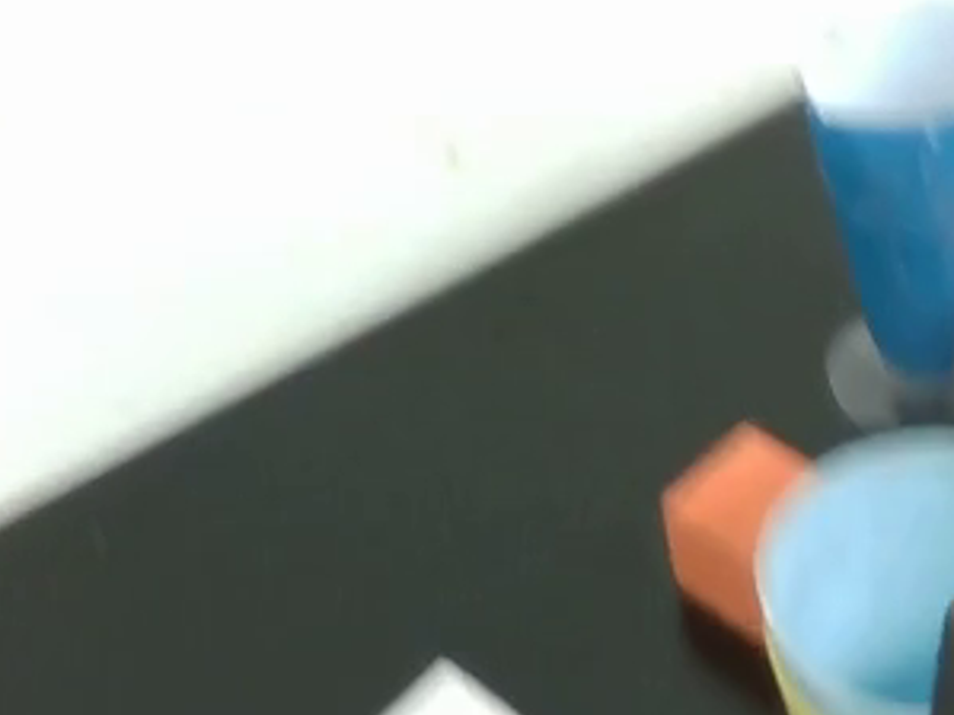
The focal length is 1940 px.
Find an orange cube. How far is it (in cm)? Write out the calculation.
Pixel: (716, 505)
Opposite edges: (700, 605), (752, 427)
Apparent span = √((752 - 700)² + (605 - 427)²) = 185 px
True span ≈ 5.4 cm
Depth = focal length × true span / apparent span = 1940 × 5.4 / 185 = 56.6 cm
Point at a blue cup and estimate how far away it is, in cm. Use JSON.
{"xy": [907, 518], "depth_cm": 46.5}
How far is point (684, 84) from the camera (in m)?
0.73
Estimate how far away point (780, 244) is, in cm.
68.7
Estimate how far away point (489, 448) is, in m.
0.64
